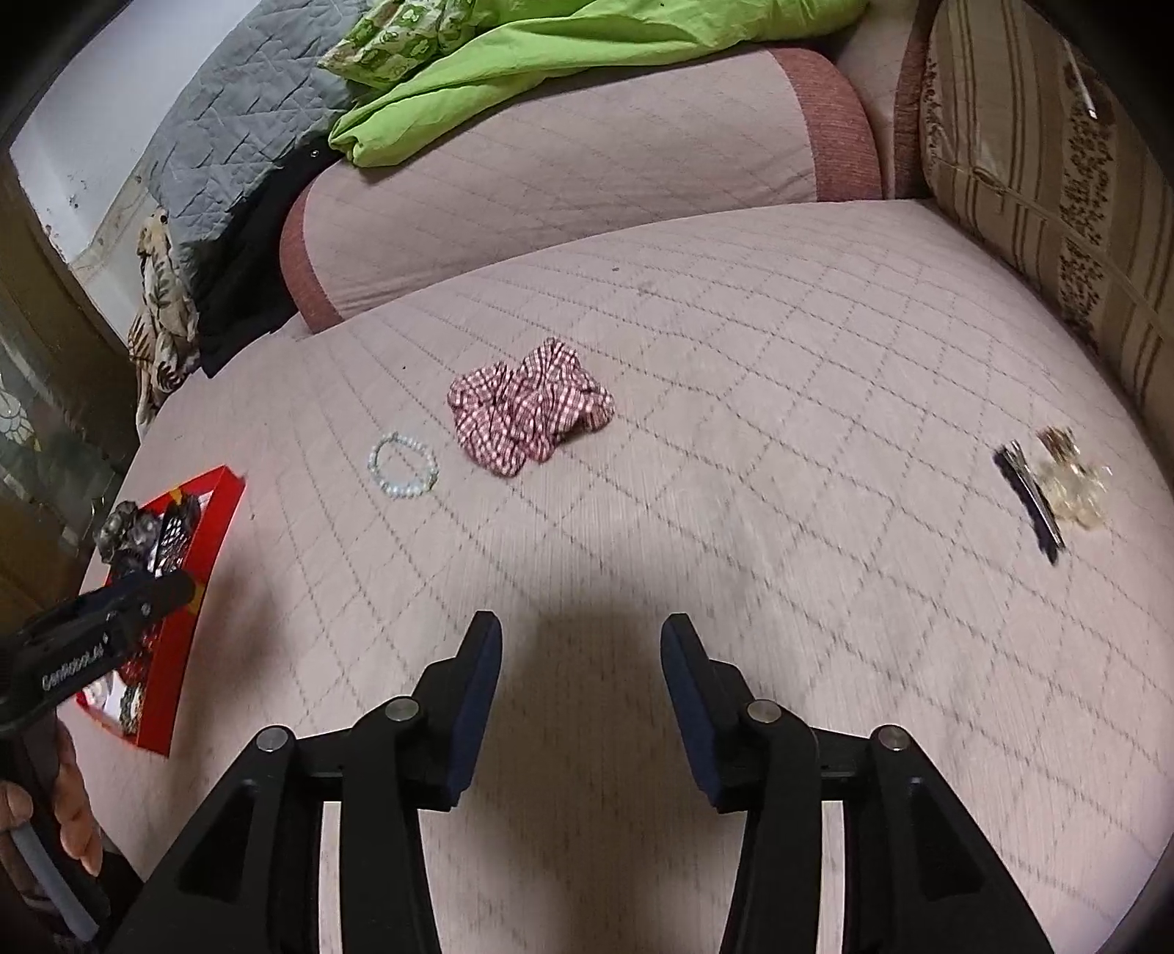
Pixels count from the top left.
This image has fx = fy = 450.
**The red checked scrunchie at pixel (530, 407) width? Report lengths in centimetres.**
8.3cm.

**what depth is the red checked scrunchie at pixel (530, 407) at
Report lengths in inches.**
9.1in.

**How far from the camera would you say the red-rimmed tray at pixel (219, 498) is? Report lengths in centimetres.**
30.7cm.

